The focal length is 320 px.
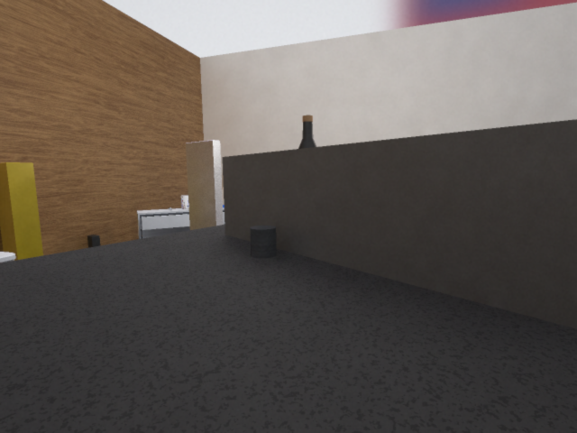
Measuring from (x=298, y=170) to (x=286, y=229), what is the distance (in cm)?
10.4

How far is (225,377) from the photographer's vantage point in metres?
0.210

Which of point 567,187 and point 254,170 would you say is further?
point 254,170

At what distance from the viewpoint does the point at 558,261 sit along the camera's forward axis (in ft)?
0.897

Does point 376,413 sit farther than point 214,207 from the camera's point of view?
No

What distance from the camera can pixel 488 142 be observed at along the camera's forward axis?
1.003 ft

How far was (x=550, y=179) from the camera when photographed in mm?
272

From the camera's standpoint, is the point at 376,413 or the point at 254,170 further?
the point at 254,170

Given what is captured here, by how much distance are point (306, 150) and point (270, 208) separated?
136 millimetres

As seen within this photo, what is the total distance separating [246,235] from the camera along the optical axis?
25.66 inches

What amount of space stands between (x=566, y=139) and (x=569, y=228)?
0.238 ft

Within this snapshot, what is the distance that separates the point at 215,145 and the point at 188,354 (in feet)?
5.689

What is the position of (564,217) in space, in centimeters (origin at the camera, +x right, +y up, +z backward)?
(22.8, -0.1, -26.8)

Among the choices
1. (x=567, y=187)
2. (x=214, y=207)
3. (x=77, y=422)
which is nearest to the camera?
(x=77, y=422)

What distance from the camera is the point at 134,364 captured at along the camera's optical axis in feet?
0.739

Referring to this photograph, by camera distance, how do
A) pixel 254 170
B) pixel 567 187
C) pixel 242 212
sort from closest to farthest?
pixel 567 187, pixel 254 170, pixel 242 212

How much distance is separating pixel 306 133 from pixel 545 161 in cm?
72.0

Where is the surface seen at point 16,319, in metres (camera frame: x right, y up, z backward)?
(-0.251, -0.095, -0.300)

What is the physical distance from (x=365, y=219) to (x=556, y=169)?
20.1 centimetres

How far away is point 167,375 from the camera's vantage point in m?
0.213

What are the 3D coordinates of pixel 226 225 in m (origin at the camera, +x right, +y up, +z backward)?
(-0.135, -0.021, -0.711)

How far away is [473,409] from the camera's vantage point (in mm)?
178

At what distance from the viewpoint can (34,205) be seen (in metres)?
2.250
